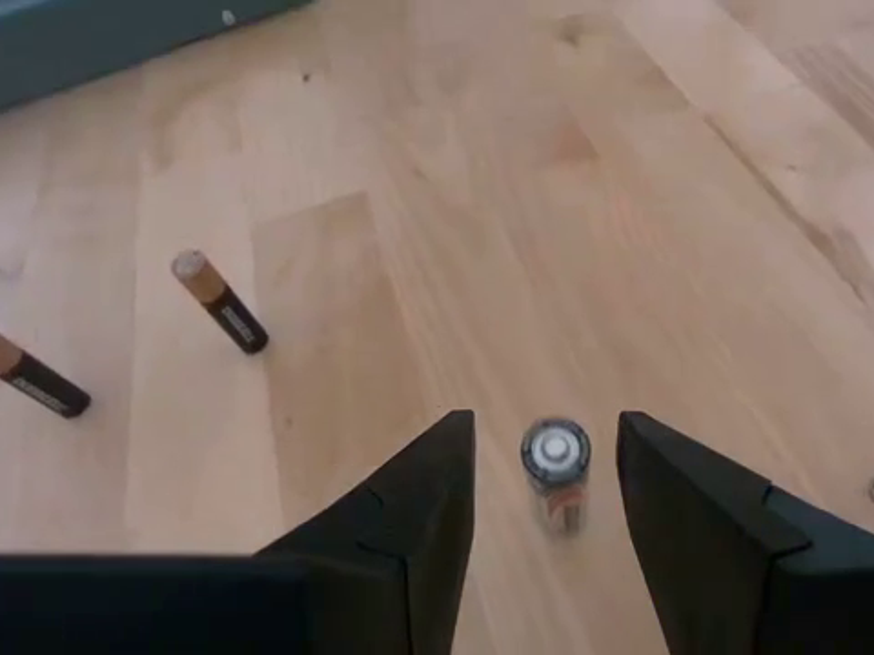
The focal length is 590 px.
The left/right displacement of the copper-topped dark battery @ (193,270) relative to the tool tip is 98 millimeters left.
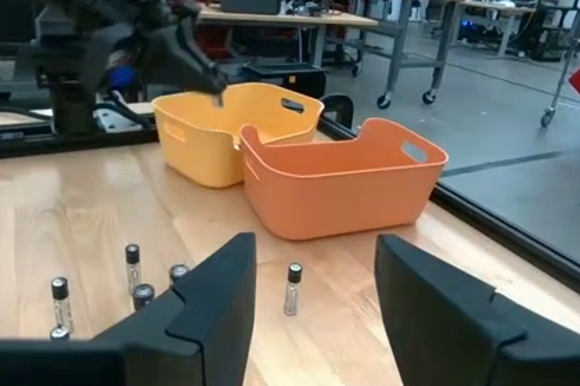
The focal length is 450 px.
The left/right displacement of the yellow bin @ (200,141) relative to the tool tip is 94 millimeters left.
